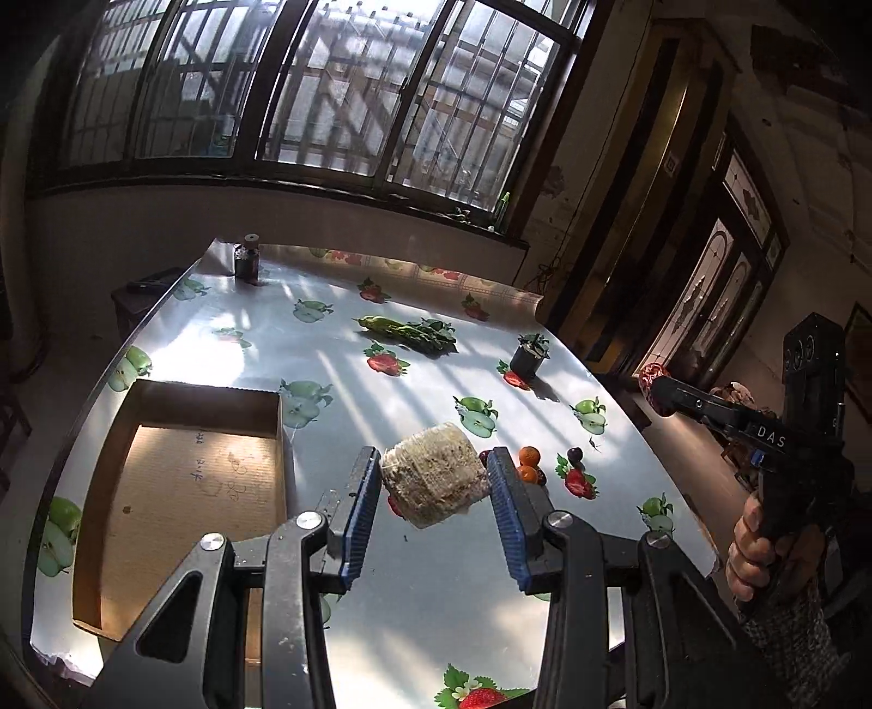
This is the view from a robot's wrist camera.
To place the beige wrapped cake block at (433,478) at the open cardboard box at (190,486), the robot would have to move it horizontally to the left in the image.
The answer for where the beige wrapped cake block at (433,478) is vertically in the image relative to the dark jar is down.
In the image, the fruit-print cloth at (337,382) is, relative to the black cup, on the left.
